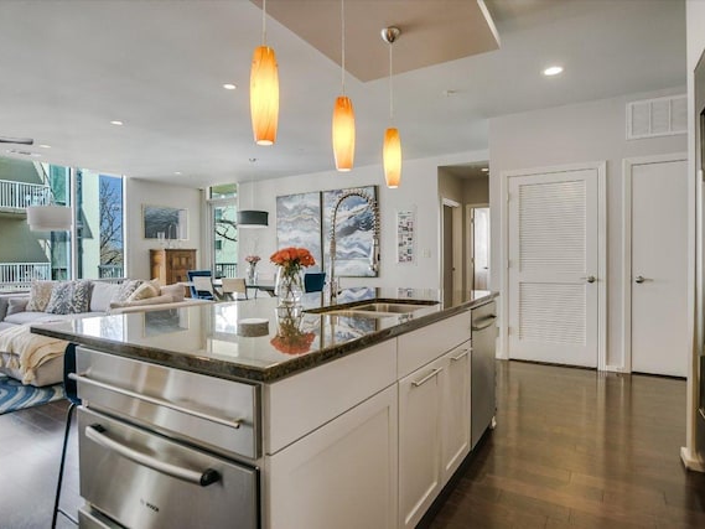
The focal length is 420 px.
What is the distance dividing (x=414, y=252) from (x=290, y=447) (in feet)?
19.6

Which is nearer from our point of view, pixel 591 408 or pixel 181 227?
pixel 591 408

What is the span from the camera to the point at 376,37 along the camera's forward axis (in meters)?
2.51

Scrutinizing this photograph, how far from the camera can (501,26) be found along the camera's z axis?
2833 mm

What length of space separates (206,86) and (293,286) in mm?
2634

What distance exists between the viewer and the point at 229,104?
4.19 metres

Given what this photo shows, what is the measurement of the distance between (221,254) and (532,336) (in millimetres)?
6901

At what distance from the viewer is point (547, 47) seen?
10.2ft

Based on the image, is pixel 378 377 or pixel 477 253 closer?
pixel 378 377

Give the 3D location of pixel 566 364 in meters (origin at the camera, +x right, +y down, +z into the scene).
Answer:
(2.20, 1.03, 4.37)

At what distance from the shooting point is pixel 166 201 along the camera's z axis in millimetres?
8694

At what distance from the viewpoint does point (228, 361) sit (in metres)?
1.00

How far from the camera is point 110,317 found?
5.54 ft

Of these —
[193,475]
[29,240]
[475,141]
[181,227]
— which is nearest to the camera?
[193,475]

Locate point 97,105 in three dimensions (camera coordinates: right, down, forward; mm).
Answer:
(-2542, -1578, 4188)

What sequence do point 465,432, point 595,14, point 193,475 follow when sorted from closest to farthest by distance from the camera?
point 193,475
point 465,432
point 595,14

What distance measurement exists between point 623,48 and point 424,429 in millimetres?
3187

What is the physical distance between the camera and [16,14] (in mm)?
2597

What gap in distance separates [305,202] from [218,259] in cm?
282

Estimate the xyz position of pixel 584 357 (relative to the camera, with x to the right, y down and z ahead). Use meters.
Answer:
(2.34, 0.94, 4.31)

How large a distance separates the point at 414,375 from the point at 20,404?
10.9 feet

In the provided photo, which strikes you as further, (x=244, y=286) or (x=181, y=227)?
(x=181, y=227)

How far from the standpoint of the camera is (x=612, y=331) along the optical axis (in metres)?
4.20
